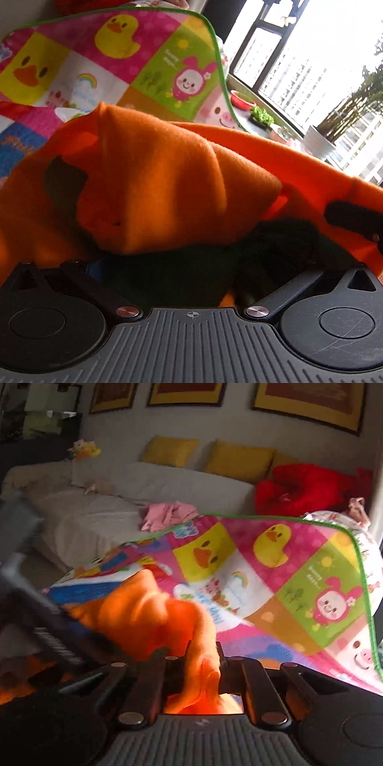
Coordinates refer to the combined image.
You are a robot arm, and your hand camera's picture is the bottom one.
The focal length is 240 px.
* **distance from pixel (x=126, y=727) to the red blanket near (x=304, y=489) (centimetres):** 105
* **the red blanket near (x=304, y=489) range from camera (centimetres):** 90
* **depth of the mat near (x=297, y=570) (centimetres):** 54
